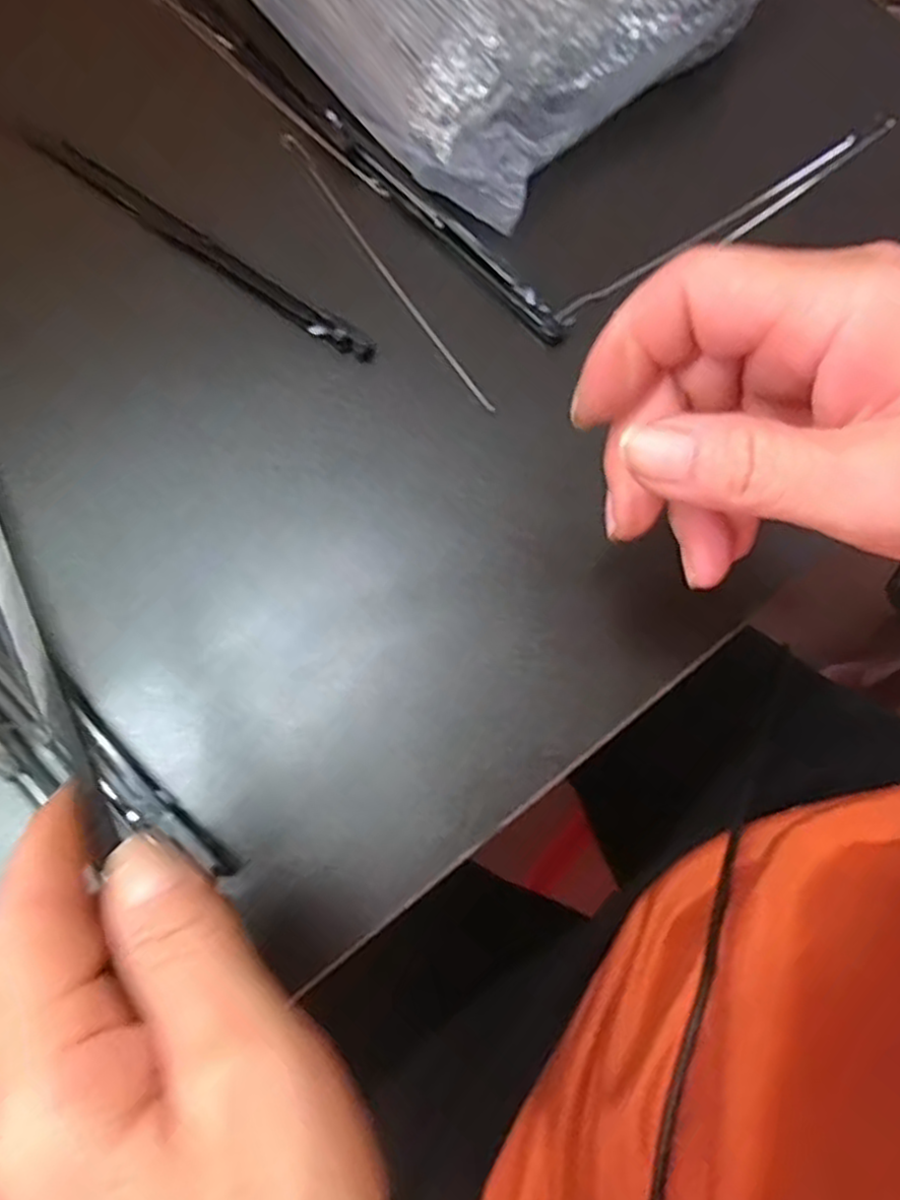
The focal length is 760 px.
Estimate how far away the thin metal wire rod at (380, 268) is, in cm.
32.0
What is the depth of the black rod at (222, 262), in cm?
32.2
